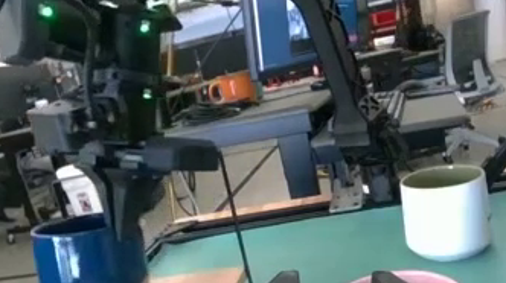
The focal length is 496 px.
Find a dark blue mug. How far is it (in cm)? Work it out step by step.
Location: (90, 262)
Opposite edges: (36, 278), (144, 256)
Size in the image = sqrt((144 - 36)^2 + (278 - 256)^2) = 110 px
Actual size ≈ 10.6 cm
Depth = focal length * actual size / size in the image = 496 * 10.6 / 110 = 47.8 cm
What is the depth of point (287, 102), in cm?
132.6
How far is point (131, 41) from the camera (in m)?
0.421
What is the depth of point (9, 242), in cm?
456.9
